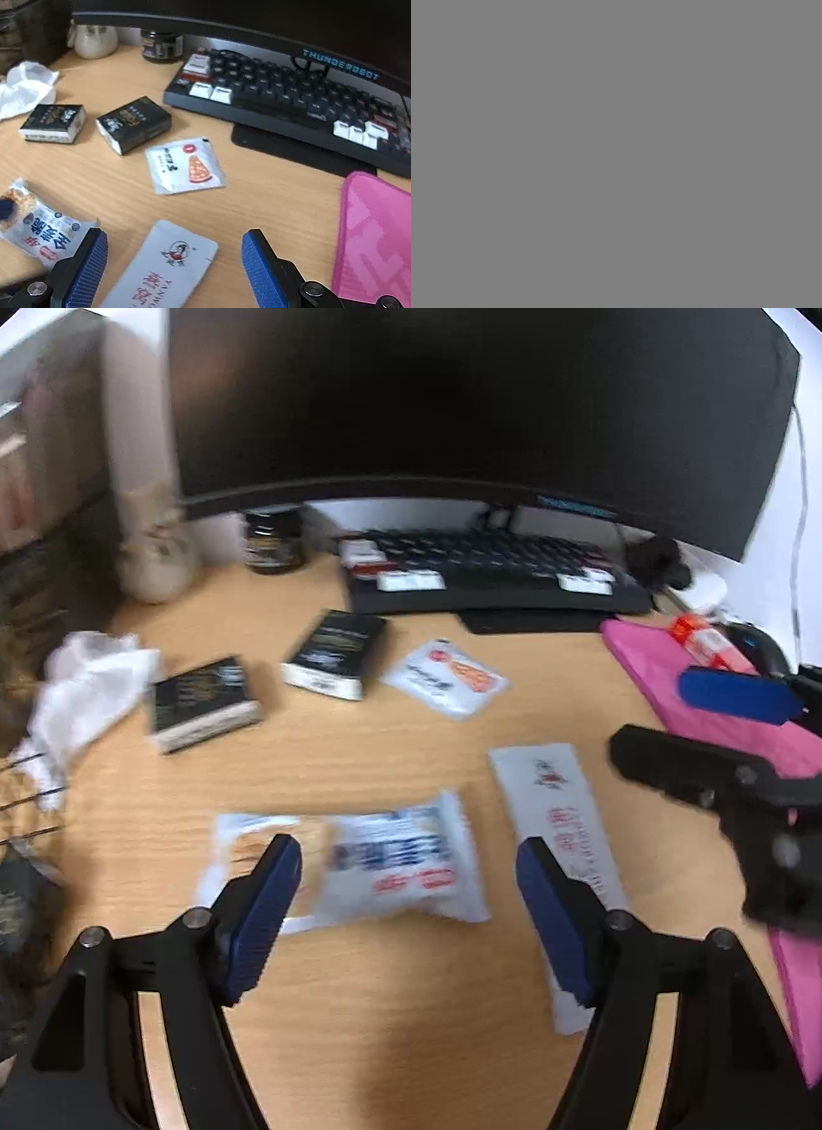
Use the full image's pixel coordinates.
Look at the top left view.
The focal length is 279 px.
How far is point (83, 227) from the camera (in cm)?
19.0
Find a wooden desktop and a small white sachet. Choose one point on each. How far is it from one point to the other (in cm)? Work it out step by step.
Wooden desktop: at (137, 202), depth ≈ 23.1 cm
Small white sachet: at (184, 165), depth ≈ 25.3 cm
Difference in the image plane ≈ 5.0 cm
Depth difference = 25.3 − 23.1 = 2.2 cm
Distance = √(difference in the image plane² + depth difference²) = √(5.0² + 2.2²) = 5.5 cm
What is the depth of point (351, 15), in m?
0.161
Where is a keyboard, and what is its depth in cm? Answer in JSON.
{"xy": [290, 102], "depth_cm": 28.3}
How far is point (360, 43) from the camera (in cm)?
17.3
